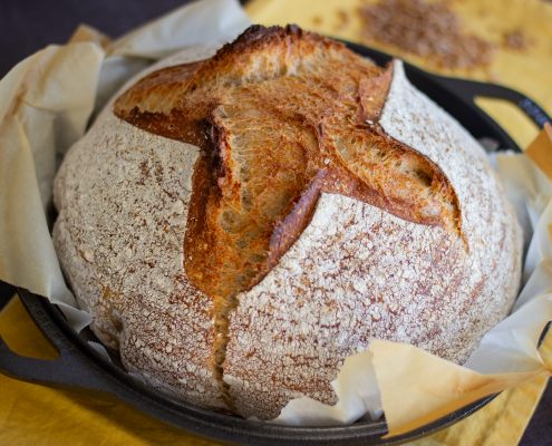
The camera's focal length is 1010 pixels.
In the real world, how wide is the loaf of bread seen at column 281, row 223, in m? Roughly 0.23 metres.
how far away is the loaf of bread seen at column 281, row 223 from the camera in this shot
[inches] 19 inches or so.
